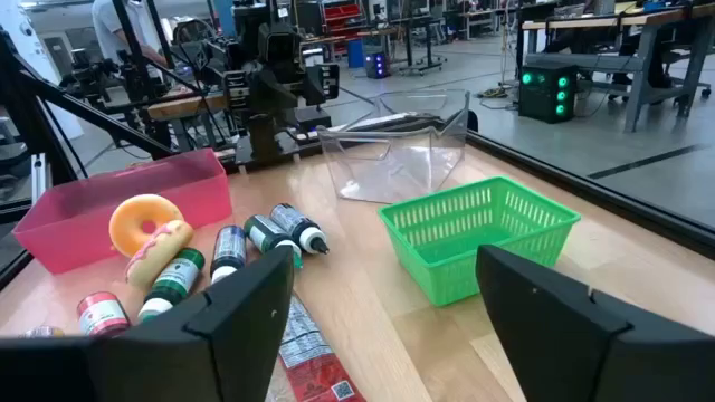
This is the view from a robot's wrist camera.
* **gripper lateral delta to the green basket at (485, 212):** Right by 13.4 cm
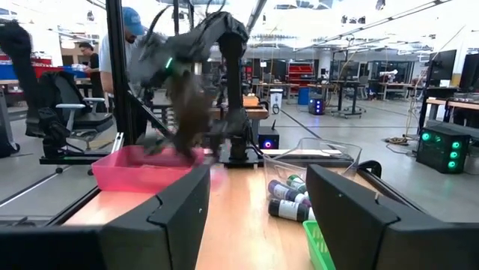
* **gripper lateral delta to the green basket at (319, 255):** Right by 10.4 cm
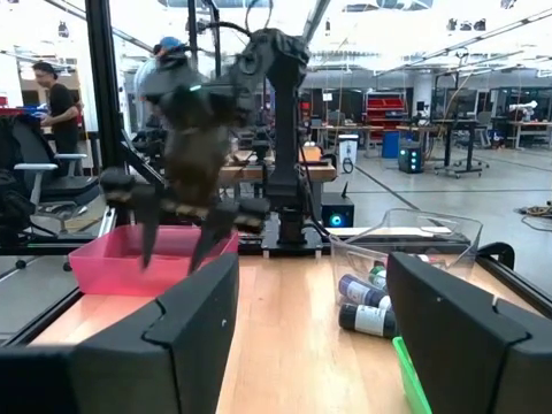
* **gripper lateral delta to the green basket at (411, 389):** Right by 11.5 cm
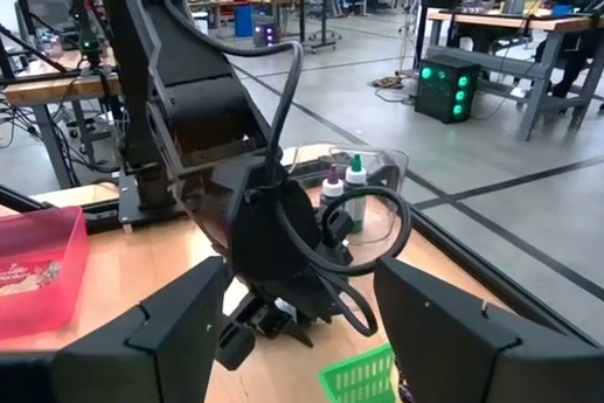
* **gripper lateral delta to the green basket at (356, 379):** Right by 6.7 cm
